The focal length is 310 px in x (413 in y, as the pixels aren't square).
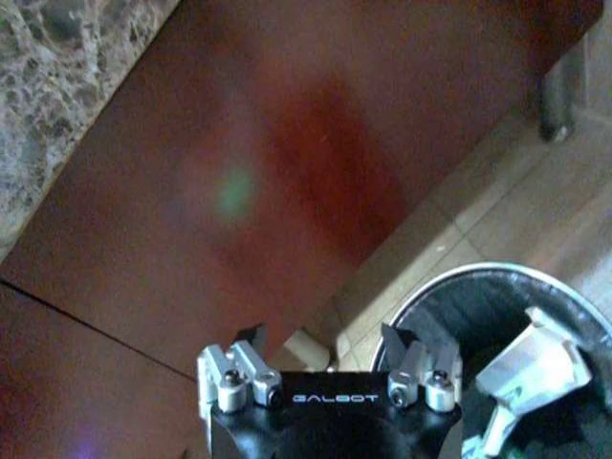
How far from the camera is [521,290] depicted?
309 millimetres

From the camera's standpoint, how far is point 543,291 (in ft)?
0.923

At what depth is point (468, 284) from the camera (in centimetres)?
34.3

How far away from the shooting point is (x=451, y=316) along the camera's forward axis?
14.97 inches

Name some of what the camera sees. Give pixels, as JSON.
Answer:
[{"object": "dark round trash bin", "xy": [497, 316]}]

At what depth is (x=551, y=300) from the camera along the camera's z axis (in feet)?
0.929

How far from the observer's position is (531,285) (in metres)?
0.290
